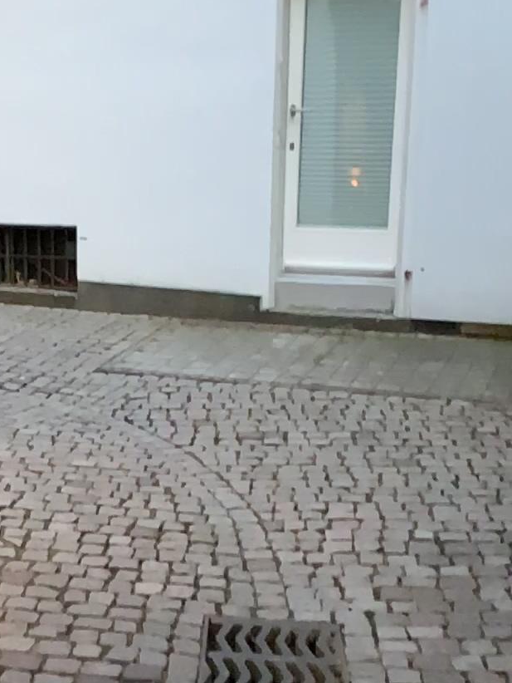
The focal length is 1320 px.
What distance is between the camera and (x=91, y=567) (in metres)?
4.07

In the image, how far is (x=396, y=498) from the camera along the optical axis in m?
4.85

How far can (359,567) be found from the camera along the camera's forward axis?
419 centimetres

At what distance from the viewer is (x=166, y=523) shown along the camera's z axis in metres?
4.51

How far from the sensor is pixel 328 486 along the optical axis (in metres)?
4.97
